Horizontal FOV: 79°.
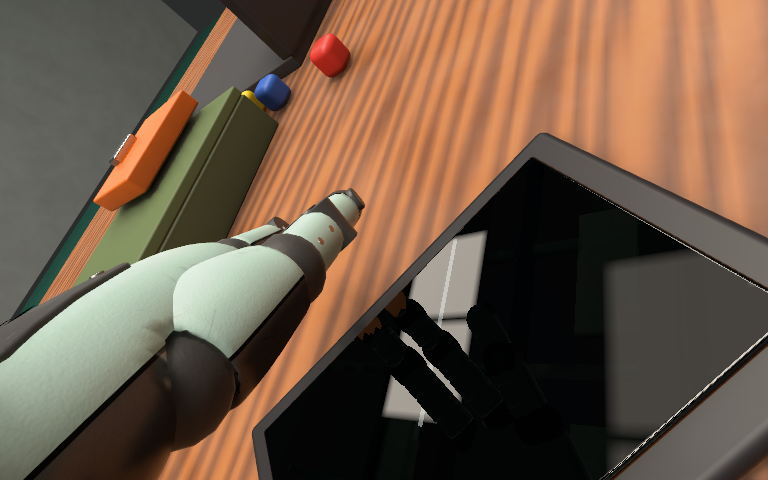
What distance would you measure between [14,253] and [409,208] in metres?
7.386

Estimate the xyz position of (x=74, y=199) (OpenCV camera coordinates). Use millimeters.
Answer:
(-4314, -564, 6514)

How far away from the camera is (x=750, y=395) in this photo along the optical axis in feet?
0.327

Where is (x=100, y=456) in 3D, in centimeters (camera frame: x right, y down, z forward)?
(-3.3, 2.5, 5.4)

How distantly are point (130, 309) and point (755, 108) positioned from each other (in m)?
0.171

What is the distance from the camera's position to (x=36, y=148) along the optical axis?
628.3cm

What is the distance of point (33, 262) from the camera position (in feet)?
19.860

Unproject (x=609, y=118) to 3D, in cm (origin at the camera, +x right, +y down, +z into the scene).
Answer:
(8.4, -4.5, 17.3)

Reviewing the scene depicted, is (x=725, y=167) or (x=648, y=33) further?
(x=648, y=33)

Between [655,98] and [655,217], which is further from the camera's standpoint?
[655,98]

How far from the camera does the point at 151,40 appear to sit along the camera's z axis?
7713mm

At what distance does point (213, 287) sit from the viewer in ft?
0.272

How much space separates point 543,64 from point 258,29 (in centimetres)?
31.0

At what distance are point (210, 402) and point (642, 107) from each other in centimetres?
16.8

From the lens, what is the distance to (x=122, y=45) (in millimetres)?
7351

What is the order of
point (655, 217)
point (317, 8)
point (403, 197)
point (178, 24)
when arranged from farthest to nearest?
1. point (178, 24)
2. point (317, 8)
3. point (403, 197)
4. point (655, 217)

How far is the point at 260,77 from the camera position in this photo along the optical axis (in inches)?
19.22

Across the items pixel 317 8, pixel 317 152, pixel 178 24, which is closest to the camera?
pixel 317 152

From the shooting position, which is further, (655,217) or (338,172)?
(338,172)

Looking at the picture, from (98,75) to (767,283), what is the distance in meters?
8.543

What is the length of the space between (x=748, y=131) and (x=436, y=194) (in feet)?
0.381

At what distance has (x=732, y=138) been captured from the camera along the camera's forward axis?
0.139 m

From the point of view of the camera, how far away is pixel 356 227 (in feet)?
0.815
